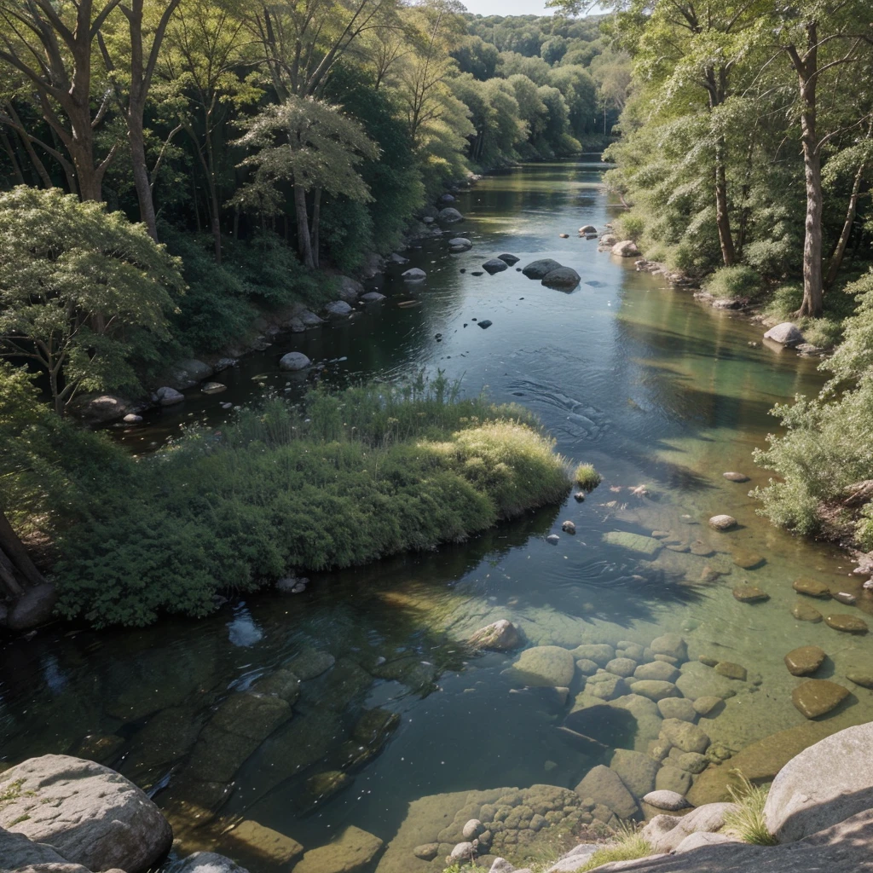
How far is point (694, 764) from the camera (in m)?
7.58
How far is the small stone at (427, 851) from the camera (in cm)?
635.2
